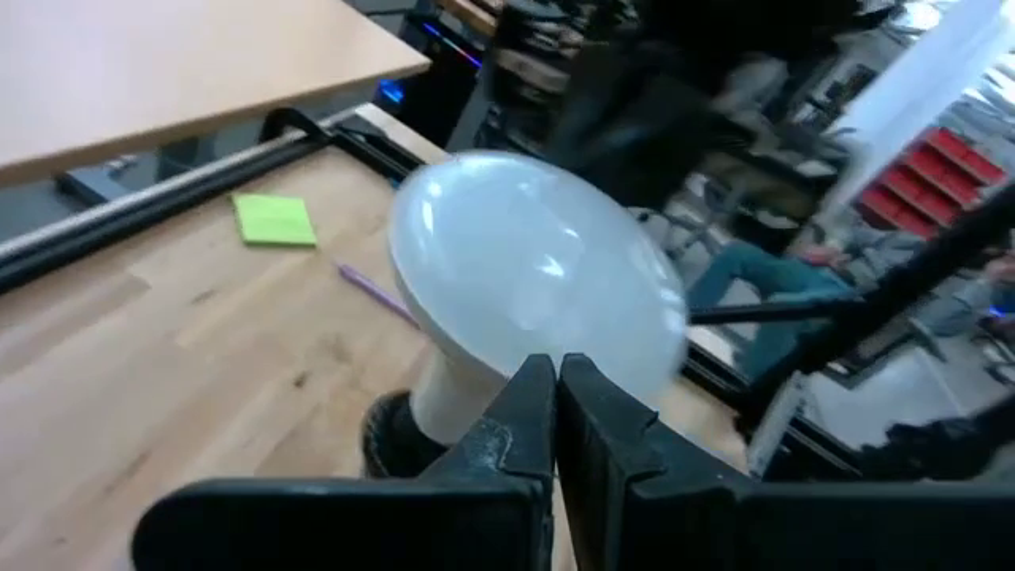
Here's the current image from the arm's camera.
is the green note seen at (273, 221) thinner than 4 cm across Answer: No
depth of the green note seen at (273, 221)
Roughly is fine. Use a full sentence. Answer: In this image, the depth of the green note seen at (273, 221) is roughly 0.56 m.
